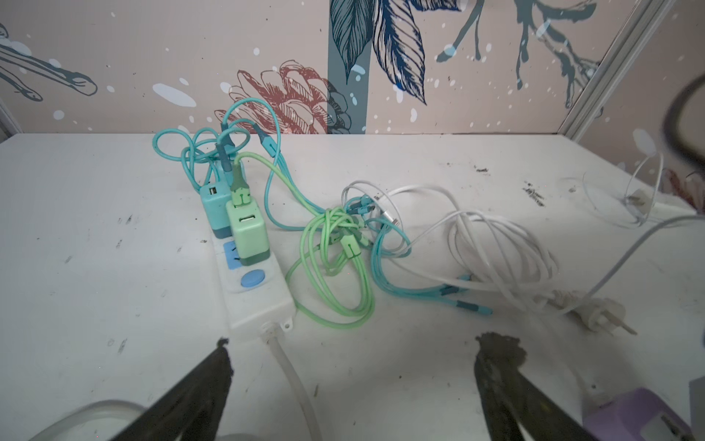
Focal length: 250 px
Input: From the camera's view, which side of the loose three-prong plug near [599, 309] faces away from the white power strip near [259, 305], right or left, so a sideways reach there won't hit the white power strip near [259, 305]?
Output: right
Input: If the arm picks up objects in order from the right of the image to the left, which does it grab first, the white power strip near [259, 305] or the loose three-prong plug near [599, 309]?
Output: the loose three-prong plug
